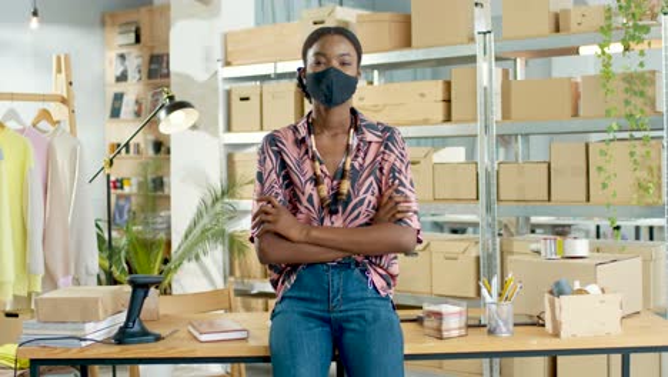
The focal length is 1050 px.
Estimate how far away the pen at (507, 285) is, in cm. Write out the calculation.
Edges: (511, 273), (503, 300)
Real size parallel to the image plane ~ 9.0 cm
Size in the image = sqrt((511 - 503)**2 + (300 - 273)**2) = 28 px
Distance from the camera = focal length * real size / size in the image = 1050 * 9.0 / 28 = 337.5 cm
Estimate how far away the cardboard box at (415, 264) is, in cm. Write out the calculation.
Edges: (424, 241), (423, 294)
Real size parallel to the image plane ~ 29.3 cm
Size in the image = sqrt((424 - 423)**2 + (294 - 241)**2) = 53 px
Distance from the camera = focal length * real size / size in the image = 1050 * 29.3 / 53 = 580.5 cm
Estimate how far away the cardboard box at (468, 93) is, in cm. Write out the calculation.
Edges: (450, 79), (509, 79)
Real size parallel to the image plane ~ 31.9 cm
Size in the image = 509 - 450 = 59 px
Distance from the camera = focal length * real size / size in the image = 1050 * 31.9 / 59 = 567.7 cm
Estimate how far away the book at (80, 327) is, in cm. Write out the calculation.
Edges: (22, 331), (124, 321)
Real size parallel to the image plane ~ 30.8 cm
Size in the image = sqrt((124 - 22)**2 + (331 - 321)**2) = 102 px
Distance from the camera = focal length * real size / size in the image = 1050 * 30.8 / 102 = 317.1 cm
